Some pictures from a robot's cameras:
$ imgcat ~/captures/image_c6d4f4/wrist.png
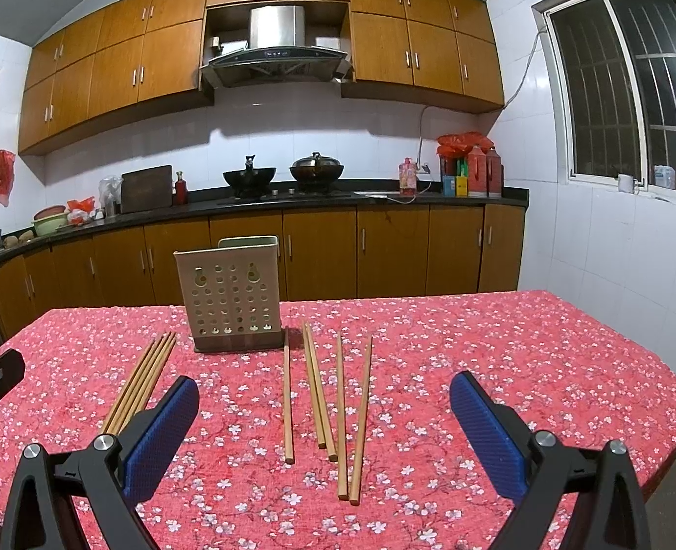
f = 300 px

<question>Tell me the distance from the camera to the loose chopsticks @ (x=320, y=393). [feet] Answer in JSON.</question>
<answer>{"value_ft": 1.0}</answer>
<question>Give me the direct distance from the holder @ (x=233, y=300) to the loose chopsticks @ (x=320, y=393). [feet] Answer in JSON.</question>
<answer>{"value_ft": 0.5}</answer>
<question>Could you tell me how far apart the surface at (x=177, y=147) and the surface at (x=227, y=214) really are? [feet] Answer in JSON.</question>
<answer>{"value_ft": 2.9}</answer>
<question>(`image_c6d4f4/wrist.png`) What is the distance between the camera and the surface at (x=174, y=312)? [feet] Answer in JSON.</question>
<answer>{"value_ft": 1.6}</answer>
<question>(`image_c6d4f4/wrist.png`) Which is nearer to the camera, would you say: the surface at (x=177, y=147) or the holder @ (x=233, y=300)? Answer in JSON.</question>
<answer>{"value": "holder @ (x=233, y=300)"}</answer>
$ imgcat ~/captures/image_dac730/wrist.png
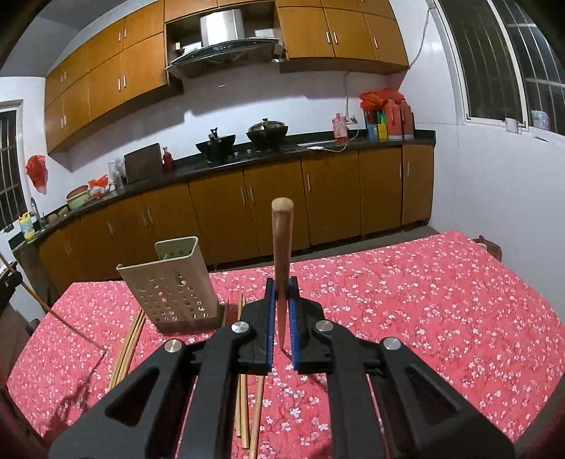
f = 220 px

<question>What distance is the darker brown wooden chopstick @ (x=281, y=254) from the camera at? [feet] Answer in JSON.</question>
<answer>{"value_ft": 0.3}</answer>
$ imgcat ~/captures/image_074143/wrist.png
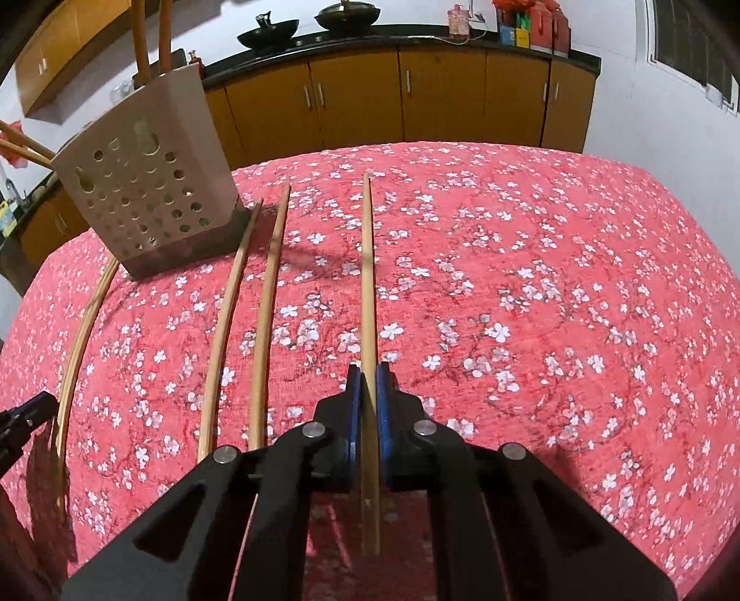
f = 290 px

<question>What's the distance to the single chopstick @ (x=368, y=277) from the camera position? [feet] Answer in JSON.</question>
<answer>{"value_ft": 0.6}</answer>
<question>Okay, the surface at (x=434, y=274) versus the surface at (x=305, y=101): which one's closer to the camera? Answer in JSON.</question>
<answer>{"value": "surface at (x=434, y=274)"}</answer>
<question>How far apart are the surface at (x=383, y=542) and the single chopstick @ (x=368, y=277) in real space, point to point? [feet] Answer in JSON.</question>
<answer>{"value_ft": 0.5}</answer>
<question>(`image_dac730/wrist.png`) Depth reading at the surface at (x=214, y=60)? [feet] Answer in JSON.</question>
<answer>{"value_ft": 4.0}</answer>
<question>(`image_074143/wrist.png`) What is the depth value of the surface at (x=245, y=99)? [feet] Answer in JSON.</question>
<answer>{"value_ft": 3.1}</answer>
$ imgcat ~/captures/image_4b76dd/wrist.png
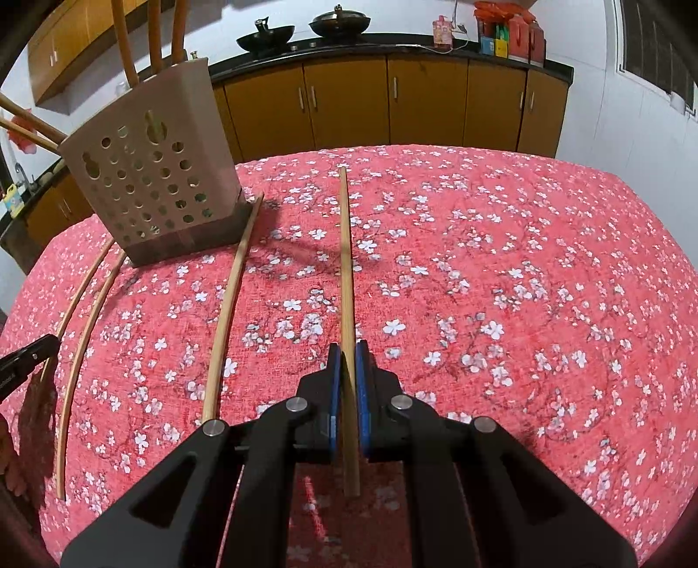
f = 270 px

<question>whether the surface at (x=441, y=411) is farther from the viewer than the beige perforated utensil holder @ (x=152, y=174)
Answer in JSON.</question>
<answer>{"value": false}</answer>
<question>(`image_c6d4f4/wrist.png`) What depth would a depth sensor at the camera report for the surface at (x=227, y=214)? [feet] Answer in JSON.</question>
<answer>{"value_ft": 4.7}</answer>
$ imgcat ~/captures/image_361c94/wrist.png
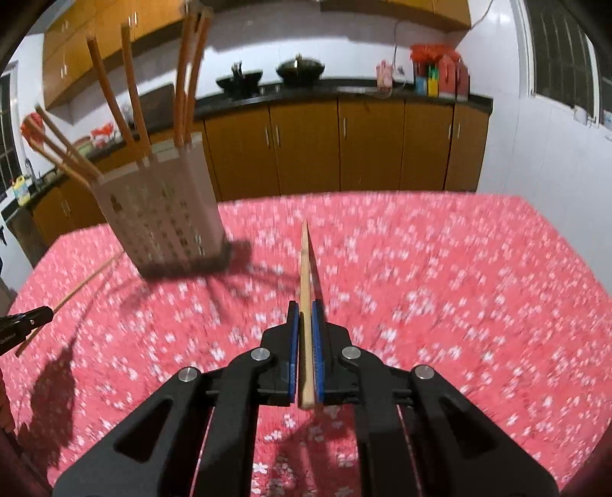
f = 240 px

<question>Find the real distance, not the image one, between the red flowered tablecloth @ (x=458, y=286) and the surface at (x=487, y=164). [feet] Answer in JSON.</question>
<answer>{"value_ft": 5.8}</answer>
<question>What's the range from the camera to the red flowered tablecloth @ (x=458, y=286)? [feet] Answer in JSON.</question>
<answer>{"value_ft": 0.7}</answer>
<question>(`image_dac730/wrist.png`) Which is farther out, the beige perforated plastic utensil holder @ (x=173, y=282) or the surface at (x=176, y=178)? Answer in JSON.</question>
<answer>{"value": "surface at (x=176, y=178)"}</answer>
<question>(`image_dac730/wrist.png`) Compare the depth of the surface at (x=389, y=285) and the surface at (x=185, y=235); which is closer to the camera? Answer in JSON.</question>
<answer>{"value": "surface at (x=389, y=285)"}</answer>
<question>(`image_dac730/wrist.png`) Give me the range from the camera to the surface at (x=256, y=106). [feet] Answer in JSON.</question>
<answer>{"value_ft": 5.5}</answer>
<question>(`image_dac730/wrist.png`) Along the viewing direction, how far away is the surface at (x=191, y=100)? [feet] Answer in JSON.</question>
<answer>{"value_ft": 5.1}</answer>
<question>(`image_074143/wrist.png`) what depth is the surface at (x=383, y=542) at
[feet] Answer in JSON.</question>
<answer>{"value_ft": 0.3}</answer>
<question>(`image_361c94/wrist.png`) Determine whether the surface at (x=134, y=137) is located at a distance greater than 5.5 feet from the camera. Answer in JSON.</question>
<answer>{"value": false}</answer>
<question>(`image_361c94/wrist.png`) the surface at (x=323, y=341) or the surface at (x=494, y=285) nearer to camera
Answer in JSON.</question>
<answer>{"value": "surface at (x=323, y=341)"}</answer>
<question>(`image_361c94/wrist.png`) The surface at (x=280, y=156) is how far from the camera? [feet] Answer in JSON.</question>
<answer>{"value_ft": 4.2}</answer>
